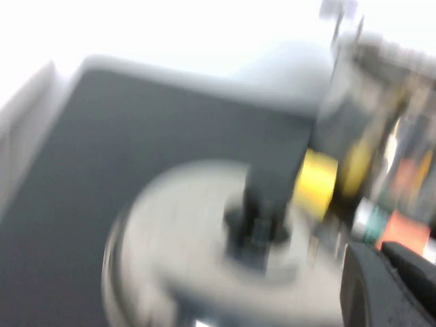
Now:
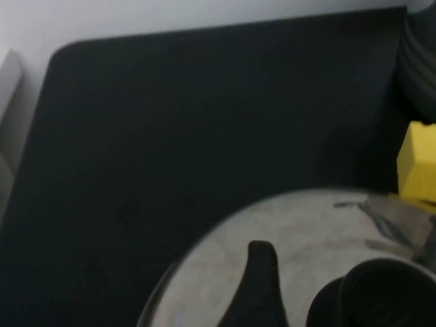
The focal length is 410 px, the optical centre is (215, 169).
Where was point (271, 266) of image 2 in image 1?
on the gripper
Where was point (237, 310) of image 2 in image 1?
on the gripper
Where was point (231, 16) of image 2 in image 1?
[214, 77]
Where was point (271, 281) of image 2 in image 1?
on the gripper
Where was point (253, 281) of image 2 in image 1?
on the gripper
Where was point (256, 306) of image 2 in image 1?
on the gripper
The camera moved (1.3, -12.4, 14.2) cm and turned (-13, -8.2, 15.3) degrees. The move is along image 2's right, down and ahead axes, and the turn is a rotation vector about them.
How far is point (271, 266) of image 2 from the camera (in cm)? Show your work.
Same point in image 1: it moves with the camera, so can't triangulate
Estimated depth ≈ 9.6 cm
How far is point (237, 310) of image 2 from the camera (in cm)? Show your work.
Same point in image 1: it moves with the camera, so can't triangulate
Estimated depth ≈ 7.9 cm
